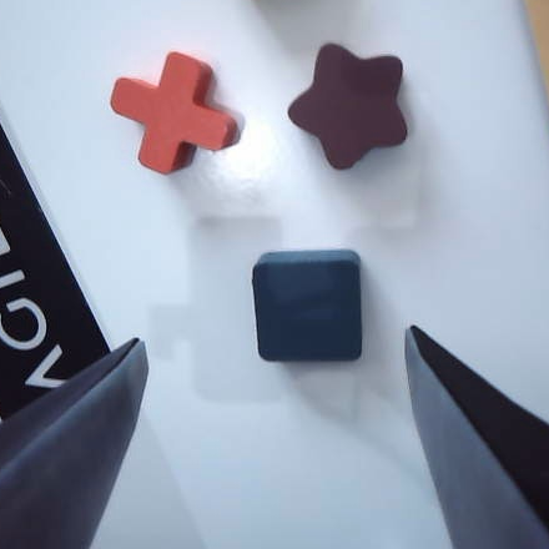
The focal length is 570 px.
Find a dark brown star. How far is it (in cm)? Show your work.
Pixel: (348, 109)
Endpoints: (338, 167), (360, 58)
Apparent size = sqrt((360 - 338)^2 + (167 - 58)^2) = 111 px
Real size: about 3.1 cm
Distance = focal length * real size / apparent size = 570 * 3.1 / 111 = 15.9 cm
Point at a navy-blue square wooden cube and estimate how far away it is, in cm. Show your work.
Pixel: (307, 292)
Endpoints: (254, 307), (359, 304)
Apparent size = sqrt((359 - 254)^2 + (307 - 304)^2) = 105 px
Real size: about 3.3 cm
Distance = focal length * real size / apparent size = 570 * 3.3 / 105 = 17.9 cm
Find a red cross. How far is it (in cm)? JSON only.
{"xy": [174, 115], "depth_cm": 16.9}
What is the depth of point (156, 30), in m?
0.176
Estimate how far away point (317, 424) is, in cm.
20.5
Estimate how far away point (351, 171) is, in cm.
18.1
